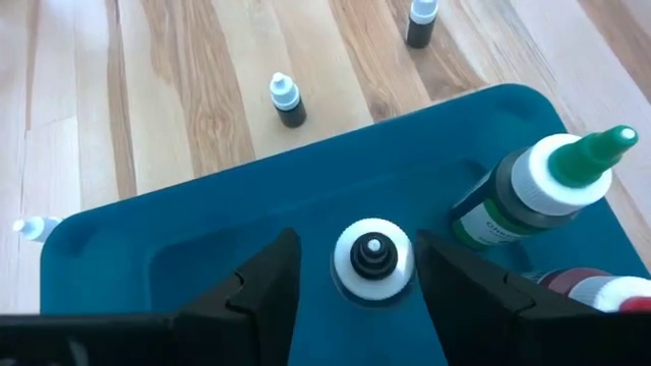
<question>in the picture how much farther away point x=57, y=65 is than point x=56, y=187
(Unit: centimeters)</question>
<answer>by 3.7 cm</answer>
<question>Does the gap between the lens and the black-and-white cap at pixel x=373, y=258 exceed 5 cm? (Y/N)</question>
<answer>Y.</answer>
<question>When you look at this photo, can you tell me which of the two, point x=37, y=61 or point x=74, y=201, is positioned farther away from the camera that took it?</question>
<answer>The farther one is point x=37, y=61.</answer>
